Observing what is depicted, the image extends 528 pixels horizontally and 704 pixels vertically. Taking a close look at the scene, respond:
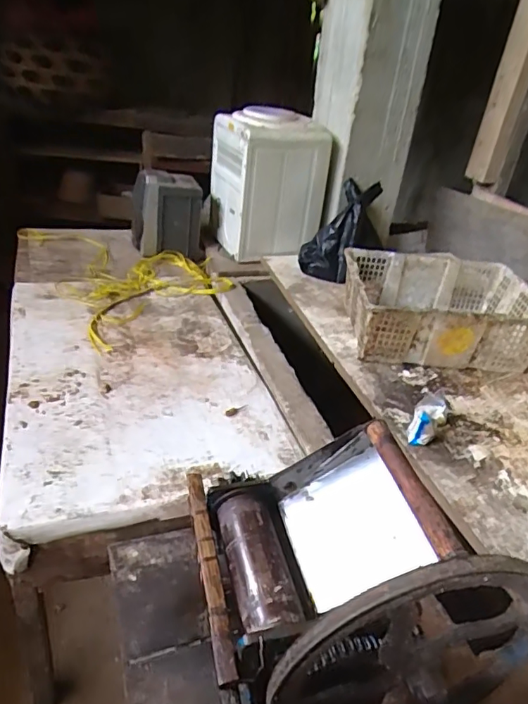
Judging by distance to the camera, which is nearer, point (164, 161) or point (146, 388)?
point (146, 388)

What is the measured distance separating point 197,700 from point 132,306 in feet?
3.395

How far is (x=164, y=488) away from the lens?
0.885 m

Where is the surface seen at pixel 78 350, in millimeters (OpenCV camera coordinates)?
(-443, -3, 1209)

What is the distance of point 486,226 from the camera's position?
6.073ft

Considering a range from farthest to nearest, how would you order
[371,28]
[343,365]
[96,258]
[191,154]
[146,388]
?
[191,154], [96,258], [371,28], [343,365], [146,388]

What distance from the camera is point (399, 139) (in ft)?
5.436

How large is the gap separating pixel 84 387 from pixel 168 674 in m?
0.630

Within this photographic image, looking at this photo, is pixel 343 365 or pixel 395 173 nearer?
pixel 343 365

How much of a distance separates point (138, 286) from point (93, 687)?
102.6 centimetres

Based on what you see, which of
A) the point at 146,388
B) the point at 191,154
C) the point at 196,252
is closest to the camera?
the point at 146,388

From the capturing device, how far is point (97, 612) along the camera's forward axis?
4.122 feet

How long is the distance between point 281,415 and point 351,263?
18.90 inches

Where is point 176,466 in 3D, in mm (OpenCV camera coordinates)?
(-161, 210, 928)

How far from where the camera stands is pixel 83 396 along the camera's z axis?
1.070 metres

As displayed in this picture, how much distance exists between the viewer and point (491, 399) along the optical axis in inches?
46.11

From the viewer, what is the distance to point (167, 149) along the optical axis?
2.652 metres

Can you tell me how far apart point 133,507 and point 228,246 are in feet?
3.492

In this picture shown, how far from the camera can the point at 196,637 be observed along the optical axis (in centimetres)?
66.3

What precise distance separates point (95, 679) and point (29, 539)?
557mm

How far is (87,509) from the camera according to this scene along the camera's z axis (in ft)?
2.739

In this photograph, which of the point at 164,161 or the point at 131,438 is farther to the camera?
the point at 164,161

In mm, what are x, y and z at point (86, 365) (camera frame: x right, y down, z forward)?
(-408, 31, 1162)
